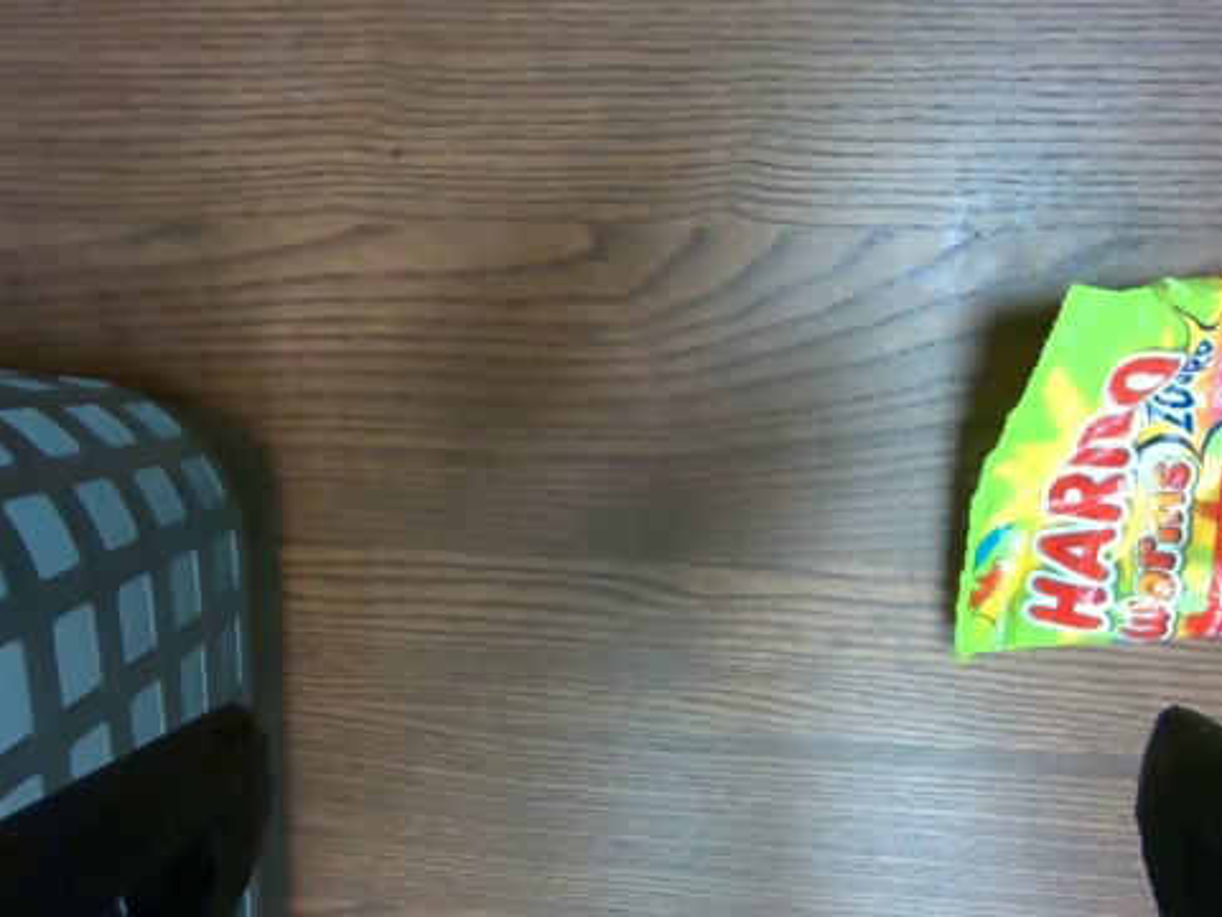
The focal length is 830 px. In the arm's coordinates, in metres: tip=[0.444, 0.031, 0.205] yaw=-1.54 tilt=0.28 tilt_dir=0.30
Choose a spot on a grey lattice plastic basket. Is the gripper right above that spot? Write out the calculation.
Grey lattice plastic basket: at (59, 520)
Spot straight below the gripper: (733, 448)
Error right in the image: about -0.160 m
Error up in the image: about -0.002 m
Image right, in the arm's axes = (cos(yaw), sin(yaw)) = (cos(-1.54), sin(-1.54)) = (0.031, -1.000)
Image up, in the arm's axes = (-sin(yaw), cos(yaw)) = (1.000, 0.031)
Move = error right * image right + error up * image up = -0.160 * (0.031, -1.000) + (-0.002) * (1.000, 0.031) = (-0.007, 0.160) m
Target = tip + move = (0.444, 0.031) + (-0.007, 0.160) = (0.437, 0.191) m
Length of the move = sqrt((-0.007)^2 + 0.160^2) = 0.160 m
Lined up (within 0.02 m)? 0.160 >= 0.02, so no
